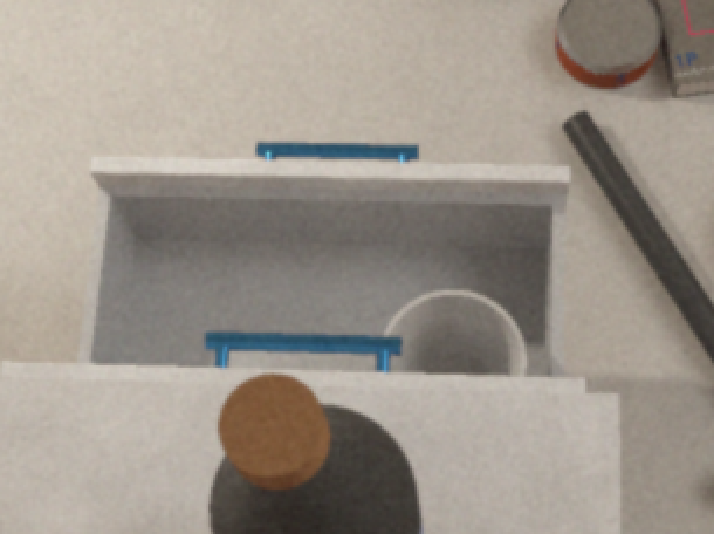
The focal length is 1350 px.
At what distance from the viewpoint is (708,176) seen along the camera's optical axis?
1.087 m

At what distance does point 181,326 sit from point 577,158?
36.5cm

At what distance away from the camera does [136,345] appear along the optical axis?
3.083 feet

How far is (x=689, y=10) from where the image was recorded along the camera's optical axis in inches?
43.96

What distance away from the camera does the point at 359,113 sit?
3.709 ft

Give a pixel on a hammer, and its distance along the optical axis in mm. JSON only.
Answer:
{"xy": [712, 333], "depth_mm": 1014}

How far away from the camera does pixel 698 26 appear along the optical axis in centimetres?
111.1

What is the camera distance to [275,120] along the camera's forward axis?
1134mm

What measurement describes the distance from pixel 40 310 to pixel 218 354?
0.367m

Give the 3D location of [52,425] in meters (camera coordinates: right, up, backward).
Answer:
(-0.157, -0.081, -0.698)

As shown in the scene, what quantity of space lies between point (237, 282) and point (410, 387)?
0.906ft

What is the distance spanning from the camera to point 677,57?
110.2cm

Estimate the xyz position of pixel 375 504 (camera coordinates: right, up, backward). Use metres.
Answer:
(0.006, -0.080, -0.454)

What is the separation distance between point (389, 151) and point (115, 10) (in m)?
0.376

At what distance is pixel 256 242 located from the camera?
3.154ft
